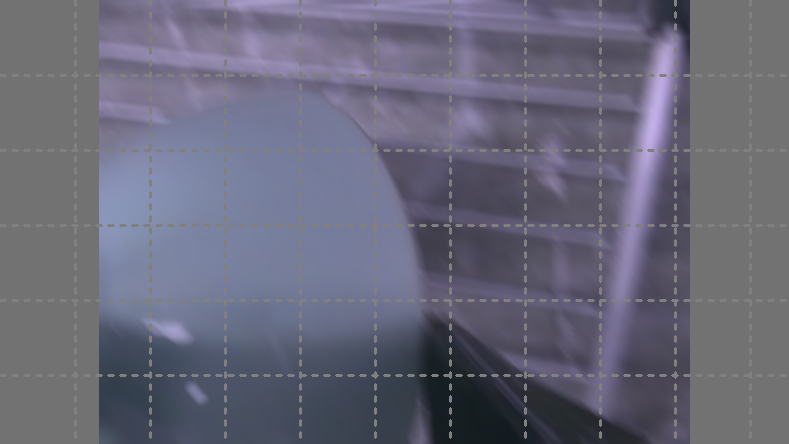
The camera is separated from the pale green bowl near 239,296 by 13.1cm.
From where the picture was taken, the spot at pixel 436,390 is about 13.6cm away.
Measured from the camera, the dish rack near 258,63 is 33.1cm away.
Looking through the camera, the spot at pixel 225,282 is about 13.1cm away.
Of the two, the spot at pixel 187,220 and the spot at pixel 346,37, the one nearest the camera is the spot at pixel 187,220.
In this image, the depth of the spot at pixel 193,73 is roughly 33.6cm.
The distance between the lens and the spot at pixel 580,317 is 31.9cm.
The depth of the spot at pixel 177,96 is 33.7cm.
